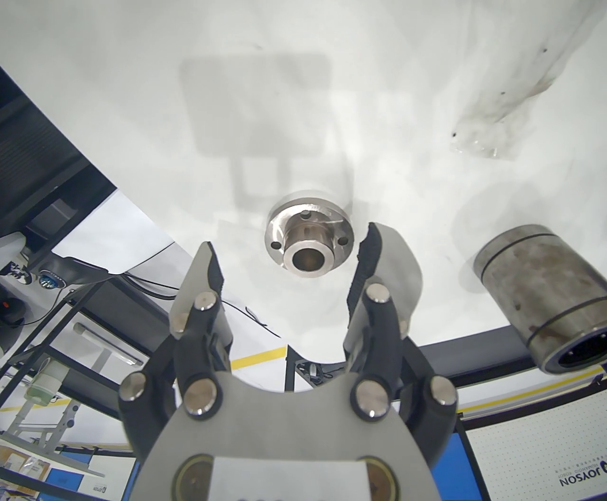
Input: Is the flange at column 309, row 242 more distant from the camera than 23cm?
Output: No
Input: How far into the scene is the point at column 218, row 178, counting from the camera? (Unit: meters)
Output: 0.129m.
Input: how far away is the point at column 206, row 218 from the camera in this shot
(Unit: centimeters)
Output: Looks like 14.6cm.
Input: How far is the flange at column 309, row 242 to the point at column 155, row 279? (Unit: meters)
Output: About 1.107m, straight-line.
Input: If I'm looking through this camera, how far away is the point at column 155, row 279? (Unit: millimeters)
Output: Roughly 1013mm.
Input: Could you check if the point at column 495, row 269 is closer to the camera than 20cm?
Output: Yes
